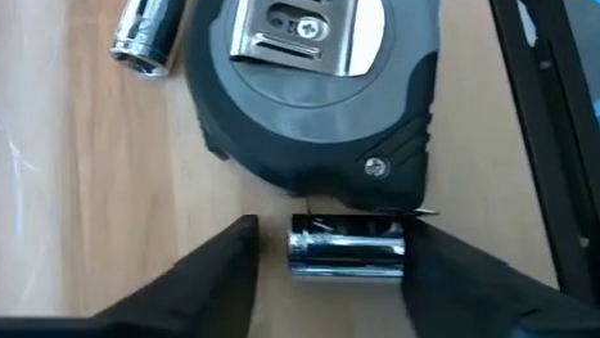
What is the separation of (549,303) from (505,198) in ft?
0.158

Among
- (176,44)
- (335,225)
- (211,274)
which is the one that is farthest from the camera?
(176,44)

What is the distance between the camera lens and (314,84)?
0.083 m

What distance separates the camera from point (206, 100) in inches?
3.46

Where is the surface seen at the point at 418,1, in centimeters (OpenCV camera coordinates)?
(2.5, -3.5, 8.7)

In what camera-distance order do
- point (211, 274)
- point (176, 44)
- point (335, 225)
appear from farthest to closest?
1. point (176, 44)
2. point (335, 225)
3. point (211, 274)

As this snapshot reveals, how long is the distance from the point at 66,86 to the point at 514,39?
127 millimetres

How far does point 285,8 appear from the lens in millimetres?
85

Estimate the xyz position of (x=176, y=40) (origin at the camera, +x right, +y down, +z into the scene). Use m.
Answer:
(-0.034, -0.035, 0.112)

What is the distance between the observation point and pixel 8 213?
115 millimetres

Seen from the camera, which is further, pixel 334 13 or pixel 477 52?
pixel 477 52

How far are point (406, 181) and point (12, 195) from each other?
0.107m

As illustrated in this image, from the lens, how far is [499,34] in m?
0.113

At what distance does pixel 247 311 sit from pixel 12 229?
0.074 m

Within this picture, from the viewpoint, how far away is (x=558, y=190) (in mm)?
104

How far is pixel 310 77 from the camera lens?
83mm

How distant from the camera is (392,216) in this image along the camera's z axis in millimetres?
92

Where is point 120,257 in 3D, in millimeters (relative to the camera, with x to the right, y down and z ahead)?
(-48, 24, 111)

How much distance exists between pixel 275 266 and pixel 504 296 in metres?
0.057

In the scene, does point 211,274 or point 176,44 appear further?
point 176,44

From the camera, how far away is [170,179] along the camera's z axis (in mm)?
113

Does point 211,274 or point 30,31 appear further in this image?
point 30,31

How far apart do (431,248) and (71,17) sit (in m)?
0.121
